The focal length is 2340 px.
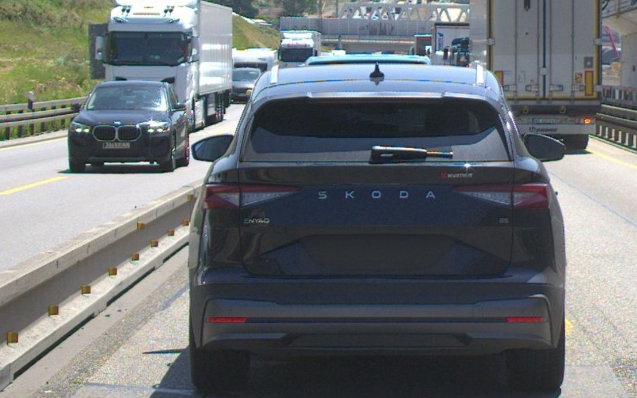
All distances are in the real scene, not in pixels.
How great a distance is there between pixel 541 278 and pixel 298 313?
1.09 metres

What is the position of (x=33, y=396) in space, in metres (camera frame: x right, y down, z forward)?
(-1.38, 0.94, 11.41)

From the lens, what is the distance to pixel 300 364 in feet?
35.0

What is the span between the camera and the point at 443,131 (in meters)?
10.5

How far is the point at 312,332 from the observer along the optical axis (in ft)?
34.0

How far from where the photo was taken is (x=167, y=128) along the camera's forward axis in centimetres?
4096

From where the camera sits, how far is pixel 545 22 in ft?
171

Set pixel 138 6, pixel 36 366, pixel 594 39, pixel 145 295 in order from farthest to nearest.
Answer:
pixel 138 6
pixel 594 39
pixel 145 295
pixel 36 366

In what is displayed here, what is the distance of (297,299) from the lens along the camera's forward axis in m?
10.4

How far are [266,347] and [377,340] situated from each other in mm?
500

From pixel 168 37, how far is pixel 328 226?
60398mm

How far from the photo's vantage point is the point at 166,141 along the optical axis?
1610 inches

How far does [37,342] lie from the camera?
12364 mm

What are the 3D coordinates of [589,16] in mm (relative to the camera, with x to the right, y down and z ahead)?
(6080, -4075, 52185)

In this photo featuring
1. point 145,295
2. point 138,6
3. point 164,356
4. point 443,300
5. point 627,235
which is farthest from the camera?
point 138,6

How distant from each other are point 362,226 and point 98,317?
426 centimetres

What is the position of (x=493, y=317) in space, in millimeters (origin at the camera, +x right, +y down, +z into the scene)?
(775, 520, 10327)

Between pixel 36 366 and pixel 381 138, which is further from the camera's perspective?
pixel 36 366

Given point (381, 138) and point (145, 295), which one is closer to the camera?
point (381, 138)

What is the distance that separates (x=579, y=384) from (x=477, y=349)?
76cm

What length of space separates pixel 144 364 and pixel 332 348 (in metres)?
2.46

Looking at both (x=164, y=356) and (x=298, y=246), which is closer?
(x=298, y=246)

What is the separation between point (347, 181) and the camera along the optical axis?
10.3 metres
